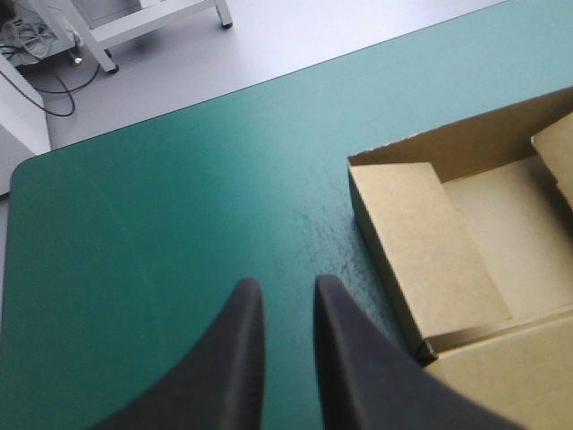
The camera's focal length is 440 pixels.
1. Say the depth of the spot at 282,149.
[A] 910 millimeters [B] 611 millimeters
[B] 611 millimeters
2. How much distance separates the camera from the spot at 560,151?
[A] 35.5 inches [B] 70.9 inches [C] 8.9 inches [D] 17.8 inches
[D] 17.8 inches
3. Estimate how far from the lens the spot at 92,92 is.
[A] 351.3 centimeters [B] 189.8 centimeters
[B] 189.8 centimeters
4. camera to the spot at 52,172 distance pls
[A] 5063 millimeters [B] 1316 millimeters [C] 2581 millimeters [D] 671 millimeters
[D] 671 millimeters
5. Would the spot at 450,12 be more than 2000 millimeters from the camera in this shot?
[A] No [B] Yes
[A] No
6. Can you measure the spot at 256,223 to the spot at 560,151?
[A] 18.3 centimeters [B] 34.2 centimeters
[B] 34.2 centimeters
